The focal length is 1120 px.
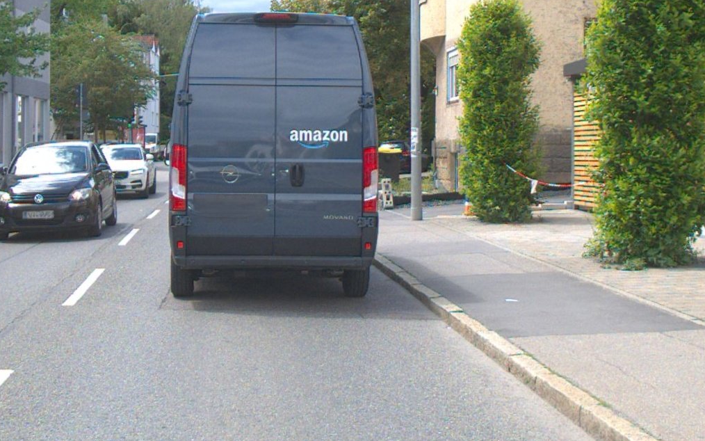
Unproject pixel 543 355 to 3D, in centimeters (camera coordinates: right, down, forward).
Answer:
(131, 88, 800)

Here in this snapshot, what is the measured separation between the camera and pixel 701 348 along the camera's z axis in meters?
8.15

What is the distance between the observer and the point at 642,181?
43.2 ft

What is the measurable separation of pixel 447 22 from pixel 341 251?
2390 cm

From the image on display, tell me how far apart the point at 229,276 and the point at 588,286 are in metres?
3.58

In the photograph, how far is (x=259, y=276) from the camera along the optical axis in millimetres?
11315

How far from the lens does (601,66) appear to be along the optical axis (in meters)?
13.1

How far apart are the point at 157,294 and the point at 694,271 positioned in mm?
5665

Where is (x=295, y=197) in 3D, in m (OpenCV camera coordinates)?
(-0.54, -0.20, 10.46)

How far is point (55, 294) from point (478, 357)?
5.01m

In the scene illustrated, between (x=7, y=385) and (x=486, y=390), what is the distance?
3091mm

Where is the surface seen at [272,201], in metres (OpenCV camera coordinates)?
(-0.75, -0.17, 10.40)

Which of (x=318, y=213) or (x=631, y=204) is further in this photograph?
(x=631, y=204)

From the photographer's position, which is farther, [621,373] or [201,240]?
[201,240]

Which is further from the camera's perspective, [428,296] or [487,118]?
[487,118]

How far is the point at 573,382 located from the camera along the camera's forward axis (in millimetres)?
7106

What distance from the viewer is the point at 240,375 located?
7.51 meters

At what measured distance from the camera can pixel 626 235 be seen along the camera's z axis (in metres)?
12.9

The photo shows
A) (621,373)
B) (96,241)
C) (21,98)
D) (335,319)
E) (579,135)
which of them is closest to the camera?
(621,373)

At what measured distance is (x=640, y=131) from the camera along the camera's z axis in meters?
12.8

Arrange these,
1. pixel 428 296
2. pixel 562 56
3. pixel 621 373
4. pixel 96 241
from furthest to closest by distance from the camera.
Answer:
pixel 562 56
pixel 96 241
pixel 428 296
pixel 621 373

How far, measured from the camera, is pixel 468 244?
1578cm

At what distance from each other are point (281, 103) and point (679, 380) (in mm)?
4666
